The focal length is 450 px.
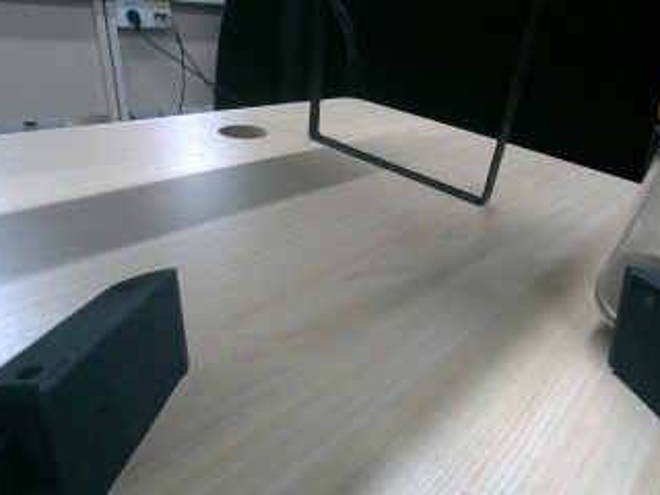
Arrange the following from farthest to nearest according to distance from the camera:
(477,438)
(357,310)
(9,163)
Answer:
(9,163) → (357,310) → (477,438)

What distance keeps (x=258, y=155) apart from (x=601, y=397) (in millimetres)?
301

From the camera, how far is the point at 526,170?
0.406 metres

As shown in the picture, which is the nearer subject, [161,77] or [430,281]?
[430,281]

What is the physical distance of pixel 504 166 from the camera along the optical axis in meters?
0.408

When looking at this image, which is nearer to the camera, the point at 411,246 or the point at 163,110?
the point at 411,246

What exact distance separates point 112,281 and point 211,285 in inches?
1.78

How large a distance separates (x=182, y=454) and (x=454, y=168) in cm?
32.7

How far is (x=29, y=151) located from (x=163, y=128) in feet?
0.357

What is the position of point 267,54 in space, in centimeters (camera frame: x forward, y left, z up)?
(154.7, 21.2, 65.9)

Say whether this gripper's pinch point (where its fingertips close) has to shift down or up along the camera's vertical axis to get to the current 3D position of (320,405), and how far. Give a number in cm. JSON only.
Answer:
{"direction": "down", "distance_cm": 4.7}

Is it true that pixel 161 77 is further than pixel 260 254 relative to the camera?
Yes

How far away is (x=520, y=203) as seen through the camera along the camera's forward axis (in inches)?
13.00

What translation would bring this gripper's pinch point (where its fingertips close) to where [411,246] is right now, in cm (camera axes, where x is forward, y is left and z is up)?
(14.6, -3.0, 0.8)

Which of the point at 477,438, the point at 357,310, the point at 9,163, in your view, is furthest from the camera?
the point at 9,163

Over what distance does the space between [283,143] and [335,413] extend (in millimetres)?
302

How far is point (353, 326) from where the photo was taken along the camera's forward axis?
0.636 feet

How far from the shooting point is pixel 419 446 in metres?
0.143

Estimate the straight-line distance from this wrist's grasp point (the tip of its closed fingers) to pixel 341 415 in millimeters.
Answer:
65

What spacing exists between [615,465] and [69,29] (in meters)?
1.643

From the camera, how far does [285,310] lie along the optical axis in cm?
20.1

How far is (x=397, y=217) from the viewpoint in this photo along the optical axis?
0.291 m

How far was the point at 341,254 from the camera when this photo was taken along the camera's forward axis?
0.806 ft

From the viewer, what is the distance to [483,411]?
0.156 m

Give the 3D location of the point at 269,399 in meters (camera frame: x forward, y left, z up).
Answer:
(0.157, 0.021, -0.053)

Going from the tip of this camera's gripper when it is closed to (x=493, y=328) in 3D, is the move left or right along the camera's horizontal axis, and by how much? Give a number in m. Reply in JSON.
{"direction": "right", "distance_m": 0.057}

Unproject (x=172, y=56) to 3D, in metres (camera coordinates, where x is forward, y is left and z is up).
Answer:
(1.569, 0.536, 0.653)
